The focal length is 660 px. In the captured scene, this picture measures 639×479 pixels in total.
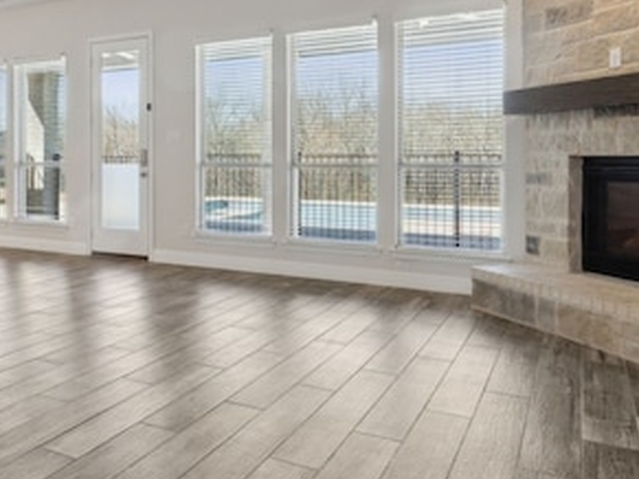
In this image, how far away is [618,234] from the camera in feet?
16.2

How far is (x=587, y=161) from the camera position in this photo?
5027mm

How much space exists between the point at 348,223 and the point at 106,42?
332 cm

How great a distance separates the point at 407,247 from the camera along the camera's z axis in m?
5.84

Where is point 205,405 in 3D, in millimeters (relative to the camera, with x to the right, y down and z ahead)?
(-526, 730, 3042)

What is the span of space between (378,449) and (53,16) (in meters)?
6.38

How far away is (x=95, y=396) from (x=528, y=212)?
11.6 feet

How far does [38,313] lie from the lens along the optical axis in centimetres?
452

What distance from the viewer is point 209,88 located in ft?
21.2

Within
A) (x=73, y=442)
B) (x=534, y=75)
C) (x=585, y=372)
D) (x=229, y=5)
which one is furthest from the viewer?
(x=229, y=5)

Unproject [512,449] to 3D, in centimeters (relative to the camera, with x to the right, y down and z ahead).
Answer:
(69, 77, 283)

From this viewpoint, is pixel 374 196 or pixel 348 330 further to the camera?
pixel 374 196

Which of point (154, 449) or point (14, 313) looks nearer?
point (154, 449)

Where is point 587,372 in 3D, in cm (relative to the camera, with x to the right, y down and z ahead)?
(131, 64, 384)

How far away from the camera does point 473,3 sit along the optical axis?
537 centimetres

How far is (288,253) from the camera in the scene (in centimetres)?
628

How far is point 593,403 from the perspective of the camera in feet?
11.2

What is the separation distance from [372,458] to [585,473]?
28.3 inches

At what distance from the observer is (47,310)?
15.1 feet

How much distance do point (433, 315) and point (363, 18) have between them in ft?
8.42

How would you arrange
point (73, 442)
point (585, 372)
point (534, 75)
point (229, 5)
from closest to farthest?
point (73, 442) → point (585, 372) → point (534, 75) → point (229, 5)

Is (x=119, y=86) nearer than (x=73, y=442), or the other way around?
(x=73, y=442)

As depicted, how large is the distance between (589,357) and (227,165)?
11.7ft
